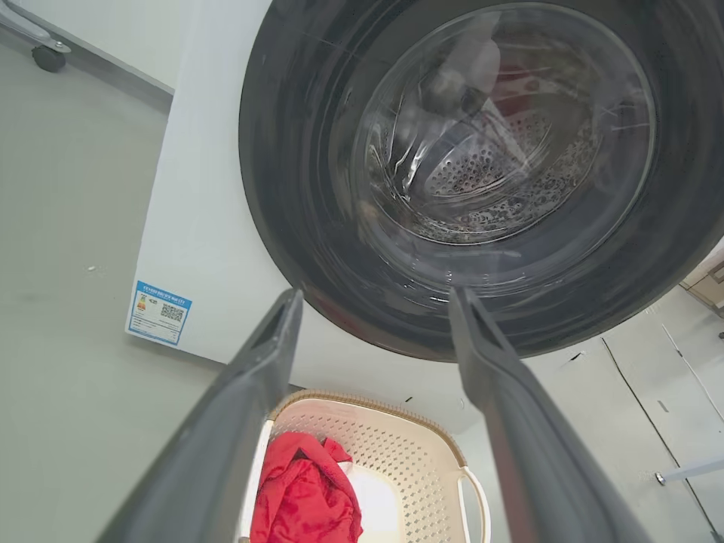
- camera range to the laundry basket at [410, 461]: 54.6 centimetres
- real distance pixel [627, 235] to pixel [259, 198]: 38.6 centimetres
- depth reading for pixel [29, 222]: 60.2 centimetres
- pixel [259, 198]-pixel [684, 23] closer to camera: Pixel [684, 23]
